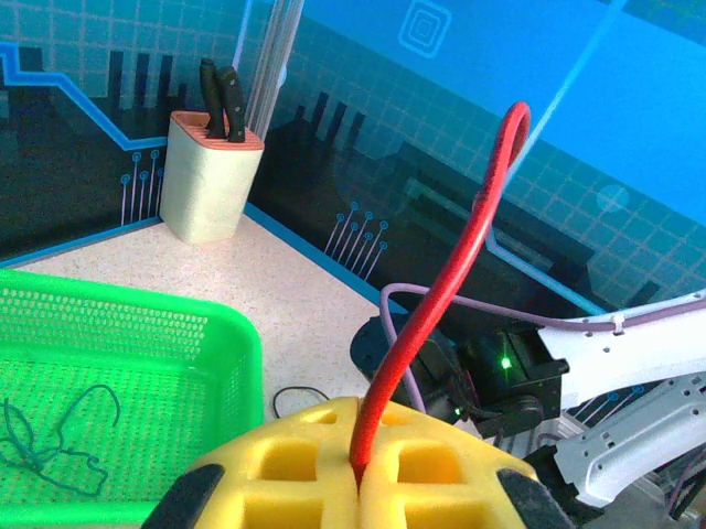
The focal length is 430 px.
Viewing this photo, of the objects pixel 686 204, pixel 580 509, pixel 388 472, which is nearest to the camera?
pixel 388 472

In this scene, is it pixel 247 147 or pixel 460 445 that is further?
pixel 247 147

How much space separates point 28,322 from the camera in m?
0.497

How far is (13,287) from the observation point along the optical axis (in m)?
0.476

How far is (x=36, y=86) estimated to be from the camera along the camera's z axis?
53.2cm

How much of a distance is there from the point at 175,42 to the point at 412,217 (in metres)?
0.493

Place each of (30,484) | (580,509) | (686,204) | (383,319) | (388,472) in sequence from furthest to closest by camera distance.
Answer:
(686,204) > (580,509) > (30,484) > (383,319) > (388,472)

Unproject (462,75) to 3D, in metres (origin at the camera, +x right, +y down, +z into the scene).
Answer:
(0.180, -0.309, 0.701)

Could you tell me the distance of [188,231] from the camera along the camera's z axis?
30.58 inches

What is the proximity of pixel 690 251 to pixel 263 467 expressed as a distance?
0.773 meters

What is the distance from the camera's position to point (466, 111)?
71.8 centimetres

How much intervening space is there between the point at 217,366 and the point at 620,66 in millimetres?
698

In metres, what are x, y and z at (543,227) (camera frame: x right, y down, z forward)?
(0.321, -0.061, 0.723)

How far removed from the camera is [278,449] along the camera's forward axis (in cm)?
7.1

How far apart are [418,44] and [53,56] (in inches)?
20.84

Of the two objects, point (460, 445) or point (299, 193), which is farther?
point (299, 193)

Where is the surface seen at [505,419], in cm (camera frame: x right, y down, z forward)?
(12.1, 12.3, 33.9)

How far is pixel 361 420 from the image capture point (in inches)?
2.66

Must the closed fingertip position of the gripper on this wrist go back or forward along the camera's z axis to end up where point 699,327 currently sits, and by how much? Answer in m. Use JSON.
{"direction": "forward", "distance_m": 0.250}

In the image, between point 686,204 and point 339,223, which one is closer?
point 686,204

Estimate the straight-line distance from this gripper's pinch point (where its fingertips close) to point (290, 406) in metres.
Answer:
0.538

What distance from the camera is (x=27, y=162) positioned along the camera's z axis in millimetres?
574

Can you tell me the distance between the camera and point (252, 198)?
3.275 feet

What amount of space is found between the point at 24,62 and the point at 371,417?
2.123 feet

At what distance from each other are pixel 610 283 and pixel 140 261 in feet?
2.550

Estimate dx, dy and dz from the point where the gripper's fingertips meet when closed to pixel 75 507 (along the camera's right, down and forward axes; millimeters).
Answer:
(-218, 156, 238)

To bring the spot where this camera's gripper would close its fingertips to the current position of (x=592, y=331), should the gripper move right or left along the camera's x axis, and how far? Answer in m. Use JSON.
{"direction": "right", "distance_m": 0.201}
